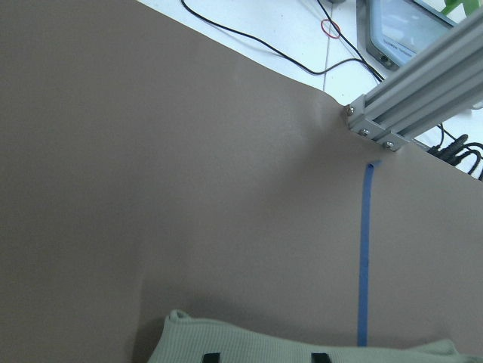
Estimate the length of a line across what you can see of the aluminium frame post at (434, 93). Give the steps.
True span ≈ 6.4 cm
Edge pixels: (410, 60), (451, 116)
Apparent span = sqrt((451 - 410)^2 + (116 - 60)^2) = 69 px
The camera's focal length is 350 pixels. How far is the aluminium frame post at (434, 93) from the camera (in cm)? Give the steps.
Depth = focal length * true span / apparent span = 350 * 6.4 / 69 = 32.5 cm
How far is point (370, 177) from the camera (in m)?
0.350
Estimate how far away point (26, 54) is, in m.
0.243
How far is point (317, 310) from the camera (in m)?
0.268
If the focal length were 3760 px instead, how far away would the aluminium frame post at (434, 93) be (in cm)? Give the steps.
Depth = focal length * true span / apparent span = 3760 * 6.4 / 69 = 348.8 cm
